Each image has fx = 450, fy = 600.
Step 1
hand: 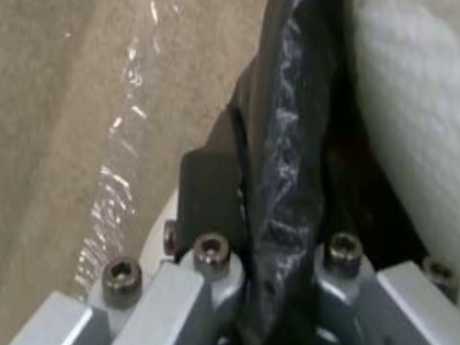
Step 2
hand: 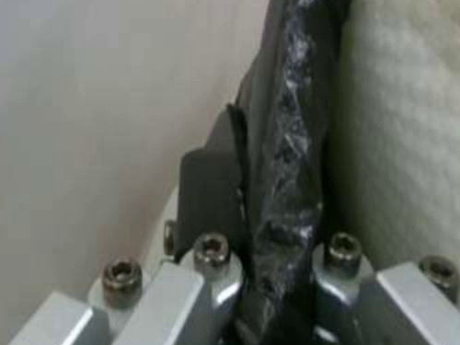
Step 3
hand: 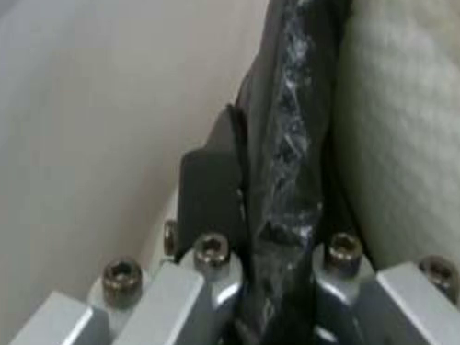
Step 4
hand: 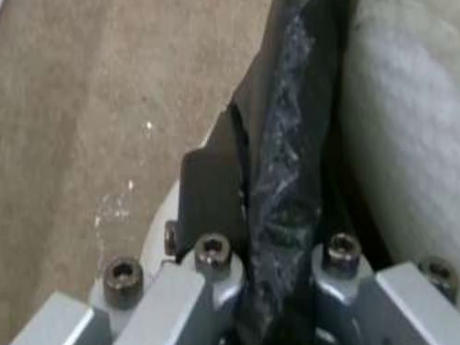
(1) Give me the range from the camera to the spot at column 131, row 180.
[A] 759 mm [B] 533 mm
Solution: [B]
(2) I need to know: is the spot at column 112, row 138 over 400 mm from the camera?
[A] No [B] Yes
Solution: [B]
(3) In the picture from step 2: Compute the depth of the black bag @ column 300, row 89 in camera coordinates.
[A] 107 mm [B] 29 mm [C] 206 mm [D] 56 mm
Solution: [A]
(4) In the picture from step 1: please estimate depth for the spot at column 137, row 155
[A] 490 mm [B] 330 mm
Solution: [A]
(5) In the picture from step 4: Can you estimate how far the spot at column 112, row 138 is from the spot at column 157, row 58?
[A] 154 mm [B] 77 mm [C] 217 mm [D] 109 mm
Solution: [D]
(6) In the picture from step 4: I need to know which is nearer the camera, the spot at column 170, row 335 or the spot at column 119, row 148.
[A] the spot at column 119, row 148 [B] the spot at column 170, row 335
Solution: [B]
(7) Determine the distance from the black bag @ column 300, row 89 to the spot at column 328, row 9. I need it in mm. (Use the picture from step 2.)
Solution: 19 mm
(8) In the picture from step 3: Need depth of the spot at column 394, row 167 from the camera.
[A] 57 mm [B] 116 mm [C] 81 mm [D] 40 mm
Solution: [B]
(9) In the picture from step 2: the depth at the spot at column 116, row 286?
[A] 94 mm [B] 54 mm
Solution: [A]
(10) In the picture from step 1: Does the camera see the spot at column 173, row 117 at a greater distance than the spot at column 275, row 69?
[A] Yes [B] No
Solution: [A]
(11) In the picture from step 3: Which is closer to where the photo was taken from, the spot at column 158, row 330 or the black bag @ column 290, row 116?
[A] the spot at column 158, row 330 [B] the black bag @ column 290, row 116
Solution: [A]
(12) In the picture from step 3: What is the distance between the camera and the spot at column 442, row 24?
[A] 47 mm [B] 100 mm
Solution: [B]
